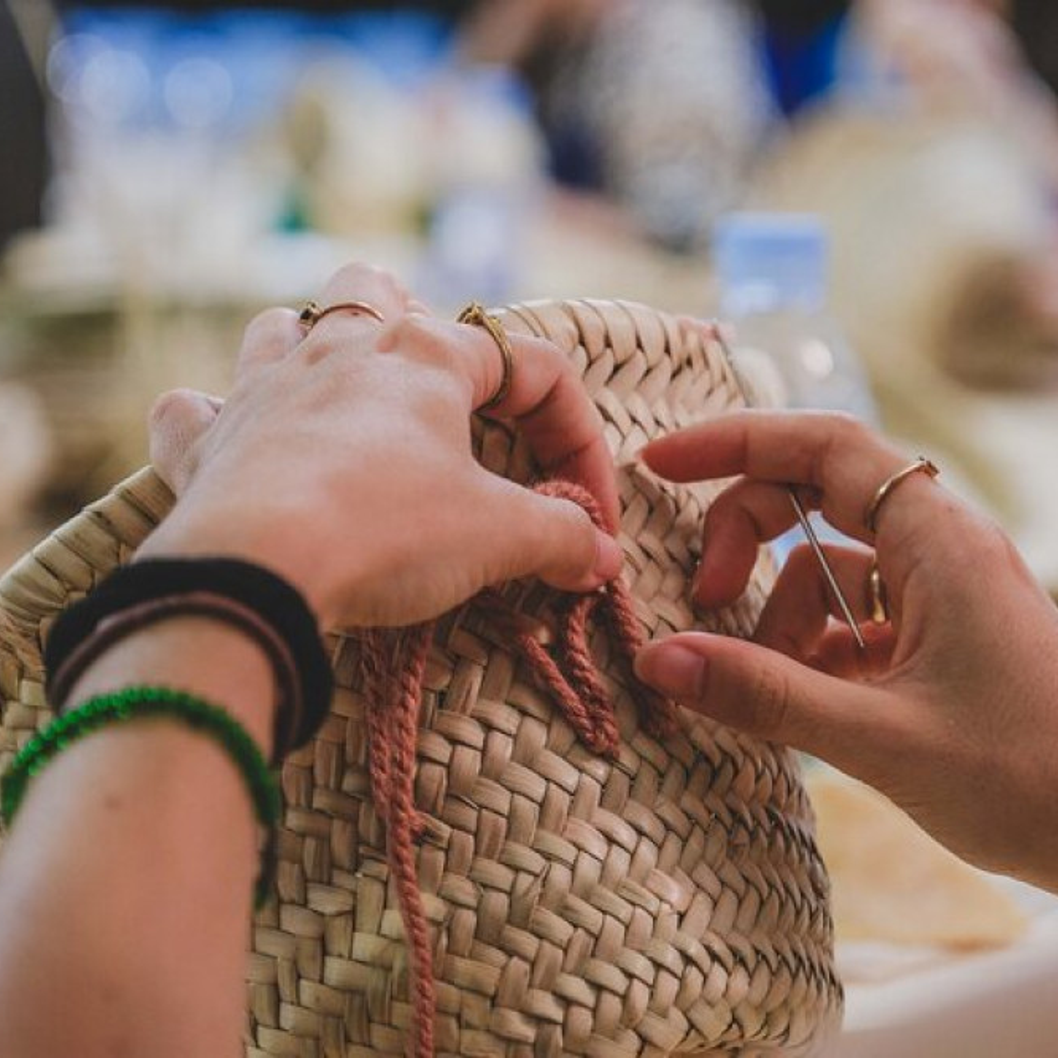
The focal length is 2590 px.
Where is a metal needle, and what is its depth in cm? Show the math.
Position in the image: (826, 569)
Edges: (788, 486), (864, 652)
Size in pixels = √((864 - 788)² + (652 - 486)²) = 183 px
Actual size ≈ 4.5 cm
Distance from the camera = focal length × actual size / size in pixels = 2590 × 4.5 / 183 = 63.7 cm
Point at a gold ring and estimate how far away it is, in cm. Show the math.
Position in the image: (501, 342)
Edges: (478, 302), (502, 402)
Size in pixels = √((502 - 478)² + (402 - 302)²) = 103 px
Actual size ≈ 2.3 cm
Distance from the camera = focal length × actual size / size in pixels = 2590 × 2.3 / 103 = 57.8 cm
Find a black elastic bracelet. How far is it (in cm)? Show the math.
Position in the image: (234, 590)
Edges: (91, 593), (329, 663)
Size in pixels = √((329 - 91)² + (663 - 593)²) = 248 px
Actual size ≈ 5.0 cm
Distance from the camera = focal length × actual size / size in pixels = 2590 × 5.0 / 248 = 52.2 cm
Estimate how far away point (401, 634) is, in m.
0.57
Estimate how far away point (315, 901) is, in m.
0.57
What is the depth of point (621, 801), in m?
0.58
